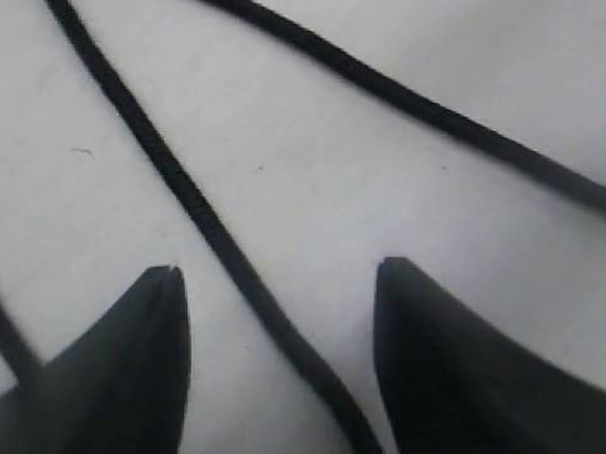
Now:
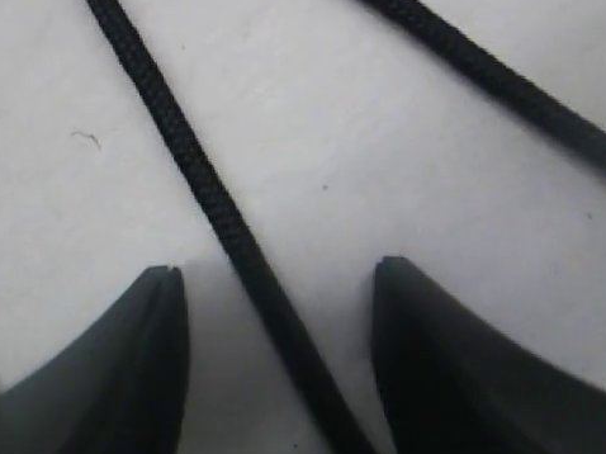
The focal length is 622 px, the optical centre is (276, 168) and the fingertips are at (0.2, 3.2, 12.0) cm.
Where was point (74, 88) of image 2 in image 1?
[71, 118]
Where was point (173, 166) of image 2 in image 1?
[154, 171]
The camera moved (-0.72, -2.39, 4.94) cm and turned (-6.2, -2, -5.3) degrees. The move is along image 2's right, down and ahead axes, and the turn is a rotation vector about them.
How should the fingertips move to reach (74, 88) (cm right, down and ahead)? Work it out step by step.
In image 1: (71, 118)
Lens distortion: small
With the camera's turn undone = (71, 118) rotated by (6.2, 2, 5.3) degrees = (100, 32)
Shift in y = 32 − 88 = -56 px
Pixels from centre = 32 − 168 = -136 px
Depth = (focal length × move down − pixels from centre × move ahead) ÷ shift = (622 × (-2.39) − (-136) × 4.94) ÷ (-56) = (-1486.58 − (-671.84)) ÷ (-56) = -814.74 ÷ (-56) = 14.5 cm
Right of the camera = (x − centre x) × depth ÷ focal length = (74 − 276) × 14.5 ÷ 622 = -4.7 cm
Down from the camera = (y − centre y) × depth ÷ focal length = (88 − 168) × 14.5 ÷ 622 = -1.9 cm
Offset = (right, down, depth) − fingertips = (-4.7, -1.9, 14.5) − (0.2, 3.2, 12.0) = (-4.9, -5.1, 2.5) cm
Would closing now pinch that exact spot? no
